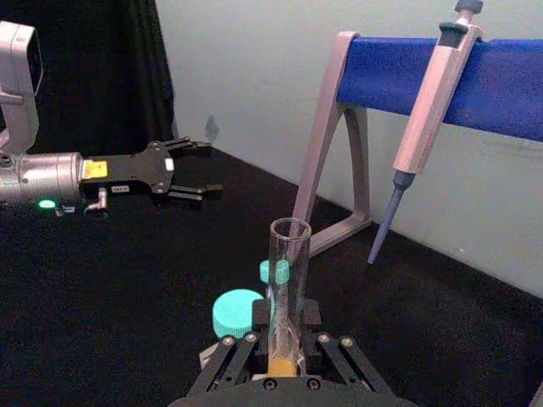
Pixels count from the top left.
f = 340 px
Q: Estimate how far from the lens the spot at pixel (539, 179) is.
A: Maybe 35.0 cm.
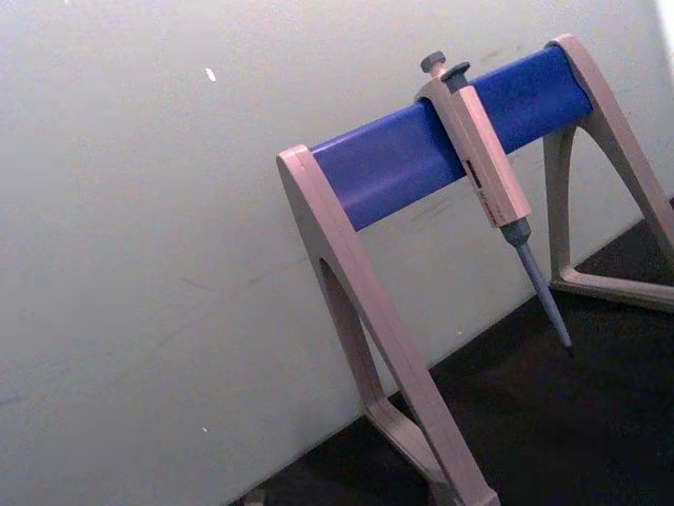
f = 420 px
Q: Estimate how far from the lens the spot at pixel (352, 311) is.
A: Maybe 35.3 cm.
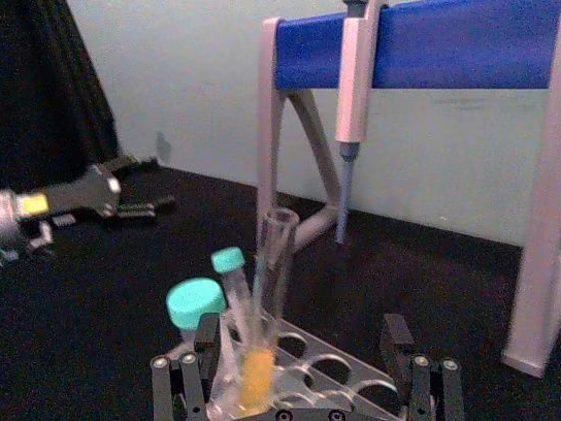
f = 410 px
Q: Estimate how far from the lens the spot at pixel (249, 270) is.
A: Maybe 50.0 cm.
